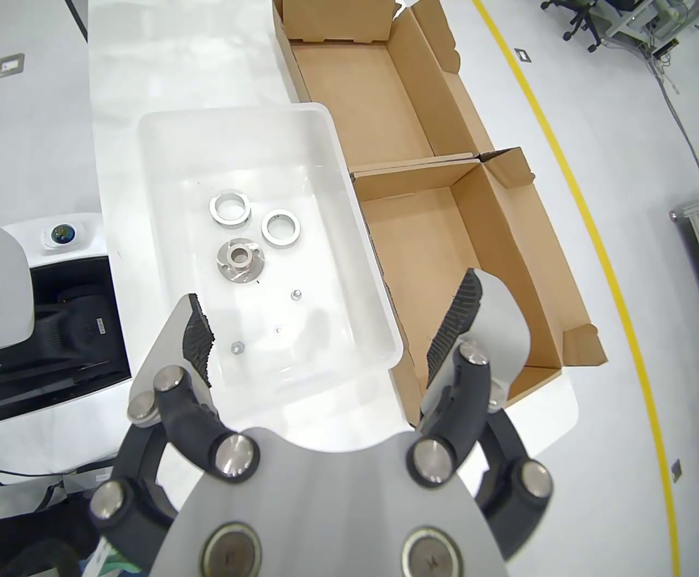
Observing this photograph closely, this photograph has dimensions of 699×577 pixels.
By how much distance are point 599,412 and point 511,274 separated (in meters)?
1.623

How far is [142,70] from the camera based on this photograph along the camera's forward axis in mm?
356

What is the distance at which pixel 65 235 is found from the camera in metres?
0.552

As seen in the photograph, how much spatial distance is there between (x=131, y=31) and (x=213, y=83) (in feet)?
0.513

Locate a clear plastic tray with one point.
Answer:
(371, 264)

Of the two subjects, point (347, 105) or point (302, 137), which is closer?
point (302, 137)

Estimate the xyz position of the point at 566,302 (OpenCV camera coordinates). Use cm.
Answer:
(44.7, 4.8, 48.0)

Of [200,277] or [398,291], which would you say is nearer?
[200,277]

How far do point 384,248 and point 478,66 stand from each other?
2.003 metres

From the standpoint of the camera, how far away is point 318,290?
34.8cm

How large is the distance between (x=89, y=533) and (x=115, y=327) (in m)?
0.513

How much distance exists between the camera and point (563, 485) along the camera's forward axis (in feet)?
3.782

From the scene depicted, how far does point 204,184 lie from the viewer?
1.121ft

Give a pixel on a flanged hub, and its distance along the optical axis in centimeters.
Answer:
[238,260], 32.0 centimeters

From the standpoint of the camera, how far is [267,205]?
355mm

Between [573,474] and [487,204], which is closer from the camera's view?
[487,204]

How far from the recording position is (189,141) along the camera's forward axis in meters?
0.288

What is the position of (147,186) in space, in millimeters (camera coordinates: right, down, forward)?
(-173, -84, 236)

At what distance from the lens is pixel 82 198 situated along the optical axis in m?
0.865
